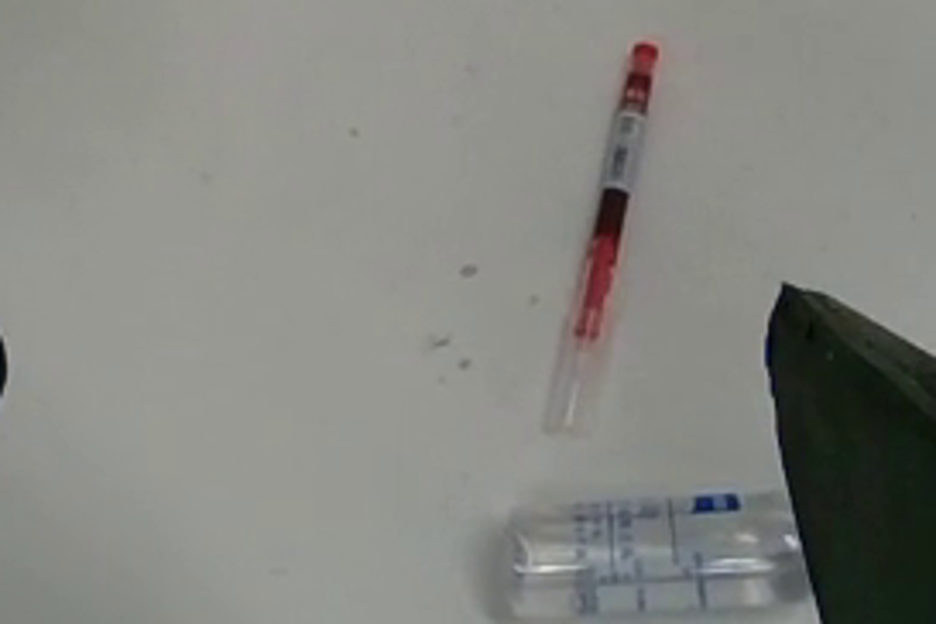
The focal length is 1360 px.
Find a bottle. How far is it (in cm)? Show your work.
Location: (714, 553)
Opposite edges: (650, 497), (656, 610)
Size in the image = √((656 - 650)² + (610 - 497)²) = 113 px
True size ≈ 3.1 cm
Distance from the camera = focal length · true size / size in the image = 1360 · 3.1 / 113 = 37.3 cm
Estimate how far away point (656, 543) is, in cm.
38.0
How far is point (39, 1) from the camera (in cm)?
54.5
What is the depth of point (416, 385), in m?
0.44
